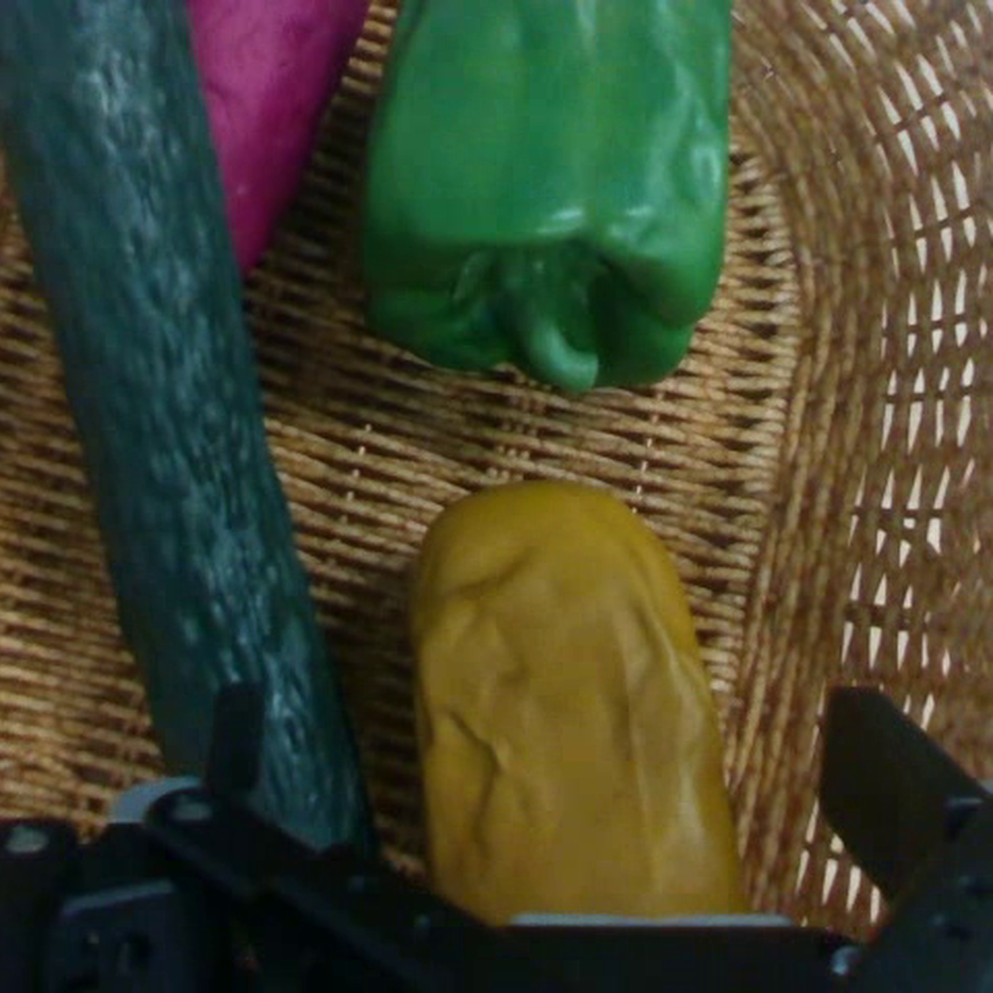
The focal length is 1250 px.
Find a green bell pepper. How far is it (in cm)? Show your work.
Location: (545, 212)
Edges: (367, 189), (725, 197)
Size in the image = sqrt((725 - 367)**2 + (197 - 189)**2) = 358 px
Physical size ~ 6.1 cm
Depth = focal length * physical size / size in the image = 1250 * 6.1 / 358 = 21.3 cm
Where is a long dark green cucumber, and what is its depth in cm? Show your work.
Location: (98, 114)
Edges: (83, 440), (259, 400)
Size in the image = sqrt((259 - 83)**2 + (440 - 400)**2) = 180 px
Physical size ~ 3.1 cm
Depth = focal length * physical size / size in the image = 1250 * 3.1 / 180 = 21.5 cm
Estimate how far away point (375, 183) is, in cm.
22.0
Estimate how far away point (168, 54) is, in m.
0.209
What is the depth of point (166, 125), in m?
0.208
